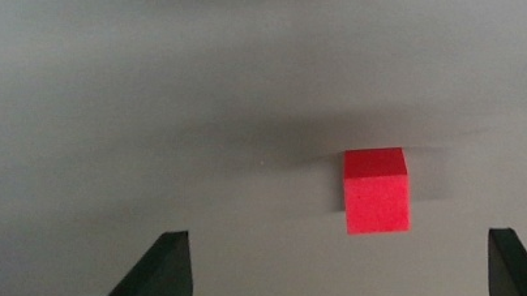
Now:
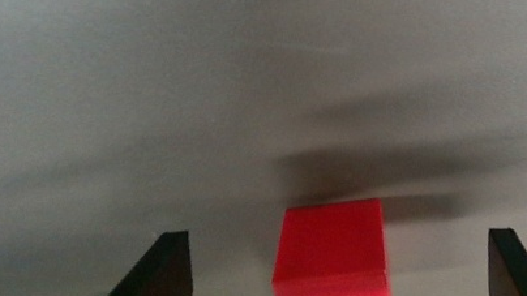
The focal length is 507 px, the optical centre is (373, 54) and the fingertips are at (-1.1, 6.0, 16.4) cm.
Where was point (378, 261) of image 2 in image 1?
[403, 172]
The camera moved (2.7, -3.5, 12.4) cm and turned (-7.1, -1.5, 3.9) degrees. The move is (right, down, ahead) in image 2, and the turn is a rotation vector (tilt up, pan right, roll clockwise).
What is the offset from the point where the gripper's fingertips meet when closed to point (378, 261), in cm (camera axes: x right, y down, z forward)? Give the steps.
Same point in image 1: (403, 172)
Lens distortion: small
With the camera's turn undone = (403, 172) rotated by (7.1, 1.5, -3.9) degrees = (421, 105)
Shift in y = 105 − 261 = -156 px
Pixels from centre = 105 − 54 = 51 px
Depth = (focal length × move down − pixels from centre × move ahead) ÷ shift = (507 × (-3.5) − 51 × 12.4) ÷ (-156) = (-1774.5 − 632.4) ÷ (-156) = -2406.9 ÷ (-156) = 15.4 cm
Right of the camera = (x − centre x) × depth ÷ focal length = (378 − 373) × 15.4 ÷ 507 = 0.2 cm
Down from the camera = (y − centre y) × depth ÷ focal length = (261 − 54) × 15.4 ÷ 507 = 6.3 cm
Offset = (right, down, depth) − fingertips = (0.2, 6.3, 15.4) − (-1.1, 6.0, 16.4) = (1.3, 0.3, -1.0) cm
Would the fingertips close on that exact spot? yes
